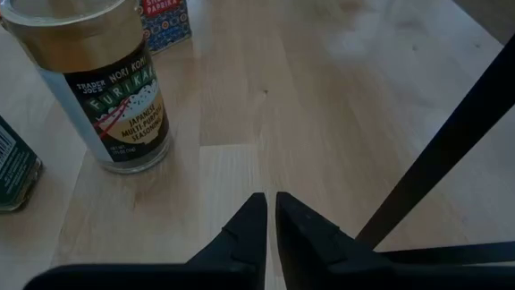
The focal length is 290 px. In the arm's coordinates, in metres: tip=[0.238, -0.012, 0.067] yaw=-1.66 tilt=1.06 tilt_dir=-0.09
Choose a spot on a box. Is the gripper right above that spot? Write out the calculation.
Box: pixel (164, 13)
Where the gripper would land: (258, 275)
Gap right in the image ~ -0.089 m
Gap up in the image ~ 0.235 m
Image right, in the arm's axes = (cos(yaw), sin(yaw)) = (cos(-1.66), sin(-1.66)) = (-0.089, -0.996)
Image up, in the arm's axes = (-sin(yaw), cos(yaw)) = (0.996, -0.089)
Move = gap right * image right + gap up * image up = -0.089 * (-0.089, -0.996) + 0.235 * (0.996, -0.089) = (0.242, 0.068) m
Goal = tip + move = (0.238, -0.012) + (0.242, 0.068) = (0.480, 0.056) m
Length of the move = sqrt(0.242**2 + 0.068**2) = 0.251 m
Lined up (within 0.02 m)? 0.251 >= 0.02, so no
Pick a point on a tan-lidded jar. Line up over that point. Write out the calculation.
Tan-lidded jar: pixel (76, 29)
Where the gripper would land: (258, 275)
Gap right in the image ~ -0.086 m
Gap up in the image ~ 0.070 m
Image right, in the arm's axes = (cos(yaw), sin(yaw)) = (cos(-1.66), sin(-1.66)) = (-0.089, -0.996)
Image up, in the arm's axes = (-sin(yaw), cos(yaw)) = (0.996, -0.089)
Move = gap right * image right + gap up * image up = -0.086 * (-0.089, -0.996) + 0.070 * (0.996, -0.089) = (0.077, 0.079) m
Goal = tip + move = (0.238, -0.012) + (0.077, 0.079) = (0.315, 0.067) m
Length of the move = sqrt(0.077**2 + 0.079**2) = 0.110 m
Lined up before the move (within 0.02 m)? 0.110 >= 0.02, so no
